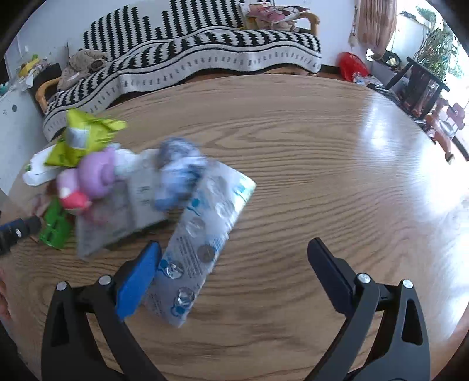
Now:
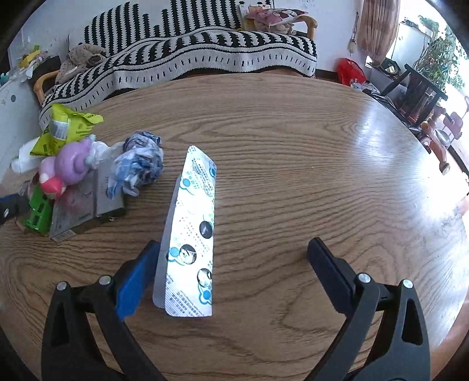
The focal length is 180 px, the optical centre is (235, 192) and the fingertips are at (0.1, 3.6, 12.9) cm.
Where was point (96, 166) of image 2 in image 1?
[126, 177]
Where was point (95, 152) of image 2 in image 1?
[123, 162]
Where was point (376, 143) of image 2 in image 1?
[385, 142]
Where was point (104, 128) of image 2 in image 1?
[121, 135]
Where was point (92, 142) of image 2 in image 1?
[116, 151]
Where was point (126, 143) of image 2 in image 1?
[162, 151]
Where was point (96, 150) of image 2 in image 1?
[124, 159]
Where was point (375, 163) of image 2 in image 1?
[382, 160]
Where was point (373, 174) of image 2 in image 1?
[380, 171]
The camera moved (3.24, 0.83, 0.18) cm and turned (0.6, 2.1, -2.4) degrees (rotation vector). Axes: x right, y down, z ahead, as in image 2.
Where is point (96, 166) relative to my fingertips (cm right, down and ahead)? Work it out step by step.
In image 1: (126, 177)
Lens distortion: too large to triangulate
Depth by eye ≈ 13.6 cm
Right of the camera ≈ -13.6 cm
Down from the camera ≈ -2.6 cm
Offset = (right, down, depth) - fingertips = (-13.6, -2.6, 13.6) - (0.1, 3.6, 12.9) = (-13.7, -6.2, 0.7) cm
Between the fingers? no
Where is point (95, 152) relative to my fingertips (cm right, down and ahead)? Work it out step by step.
In image 1: (123, 162)
Lens distortion: too large to triangulate
Depth by eye ≈ 14.4 cm
Right of the camera ≈ -14.8 cm
Down from the camera ≈ -4.2 cm
Offset = (right, down, depth) - fingertips = (-14.8, -4.2, 14.4) - (0.1, 3.6, 12.9) = (-14.9, -7.8, 1.5) cm
Between the fingers? no
